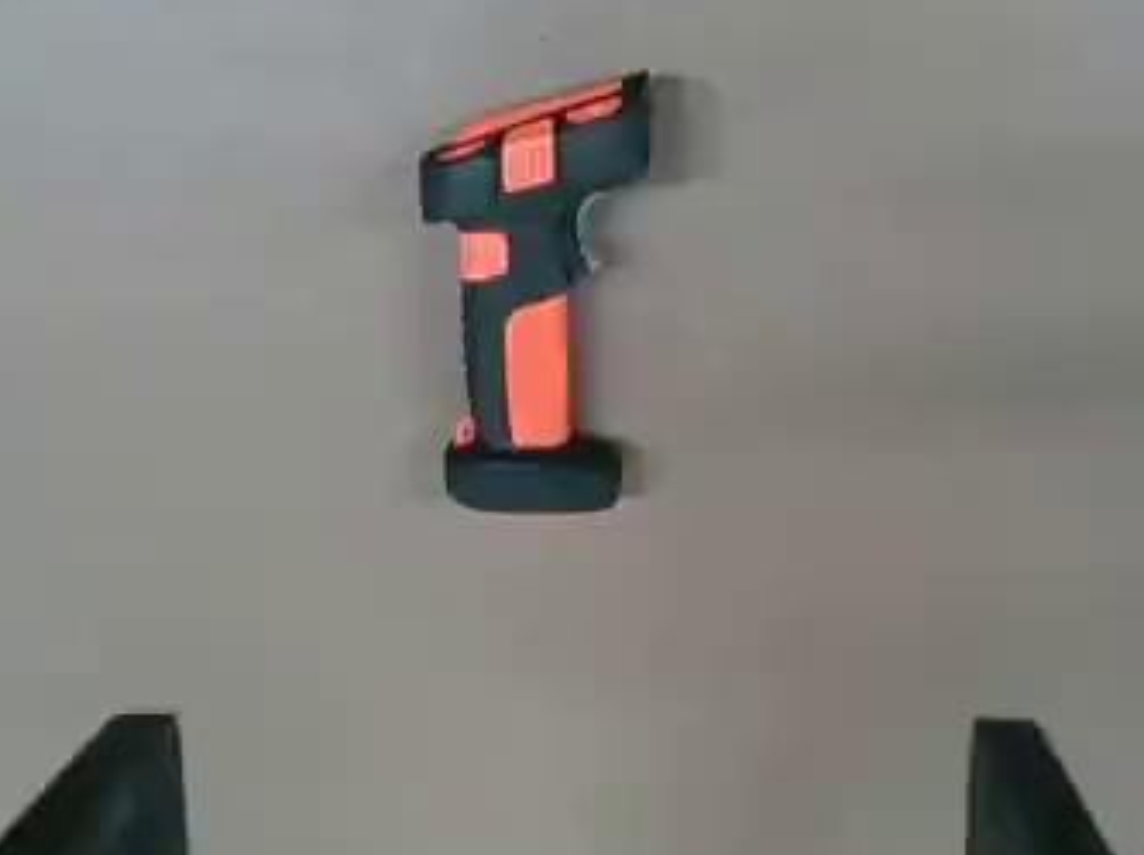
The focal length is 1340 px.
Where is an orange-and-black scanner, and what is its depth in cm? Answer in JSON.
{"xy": [517, 176], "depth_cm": 54.6}
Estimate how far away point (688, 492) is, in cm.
62.5
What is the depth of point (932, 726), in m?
0.642
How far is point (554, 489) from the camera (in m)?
0.599
